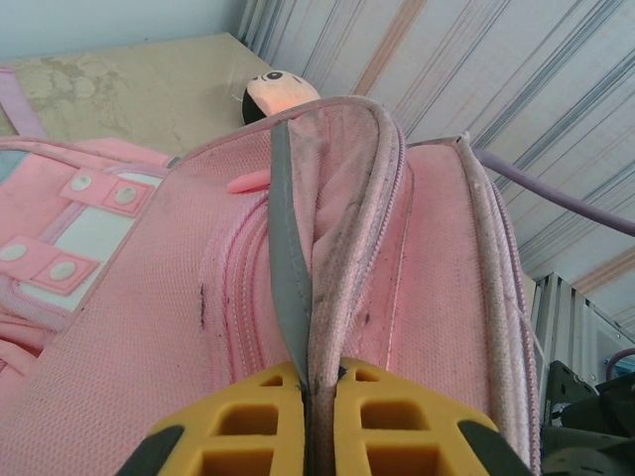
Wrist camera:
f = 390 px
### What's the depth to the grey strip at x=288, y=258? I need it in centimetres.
11.1

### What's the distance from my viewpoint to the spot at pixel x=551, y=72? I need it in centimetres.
55.8

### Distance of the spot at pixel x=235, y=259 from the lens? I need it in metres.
0.173

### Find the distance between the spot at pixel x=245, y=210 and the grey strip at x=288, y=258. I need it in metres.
0.086

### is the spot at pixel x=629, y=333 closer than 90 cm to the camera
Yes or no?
yes

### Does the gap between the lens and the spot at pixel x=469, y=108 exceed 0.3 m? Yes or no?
yes

